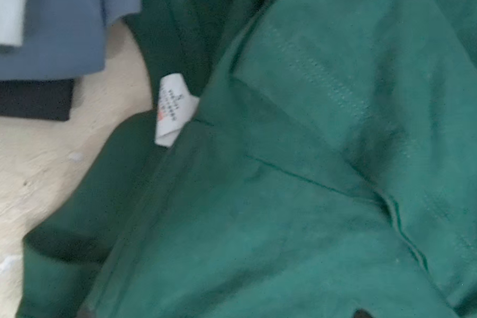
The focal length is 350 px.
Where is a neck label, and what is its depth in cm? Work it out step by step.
Pixel: (174, 108)
Opposite edges: (157, 108), (195, 112)
Size in the image = sqrt((195 - 157)^2 + (112 - 108)^2) = 38 px
Actual size: about 1.6 cm
Distance from the camera = focal length * actual size / size in the image = 350 * 1.6 / 38 = 14.7 cm
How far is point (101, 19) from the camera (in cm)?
14.2
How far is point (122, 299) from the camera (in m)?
0.14
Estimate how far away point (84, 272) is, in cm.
14.4
